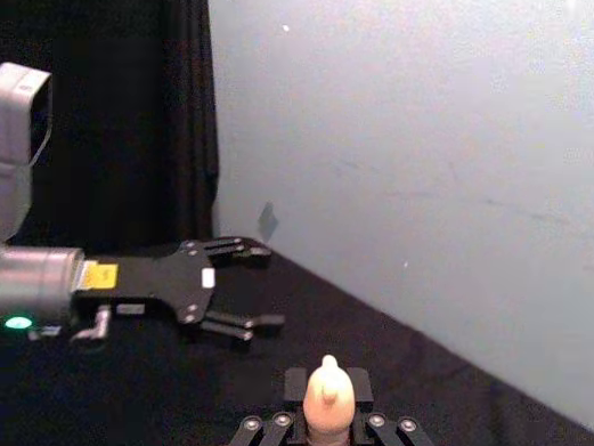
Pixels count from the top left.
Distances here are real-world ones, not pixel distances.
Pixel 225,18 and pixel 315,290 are 54.7 centimeters apart.
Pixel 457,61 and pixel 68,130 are 71.5 centimeters apart.
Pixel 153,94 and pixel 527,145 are 74.4 centimeters apart.
